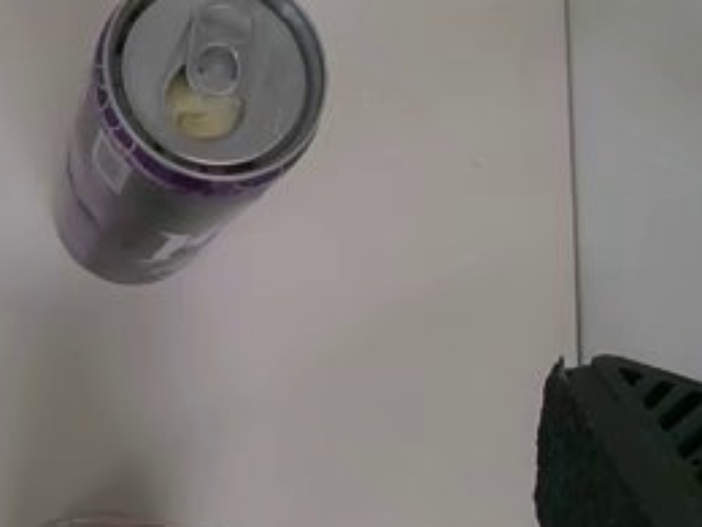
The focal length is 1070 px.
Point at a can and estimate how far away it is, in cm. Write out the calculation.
Location: (201, 109)
Endpoints: (100, 37), (250, 201)
Size in the image = √((250 - 100)² + (201 - 37)²) = 222 px
Physical size ≈ 5.2 cm
Distance = focal length × physical size / size in the image = 1070 × 5.2 / 222 = 25.1 cm
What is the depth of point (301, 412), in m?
0.40
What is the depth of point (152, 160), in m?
0.25
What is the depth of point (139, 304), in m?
0.39
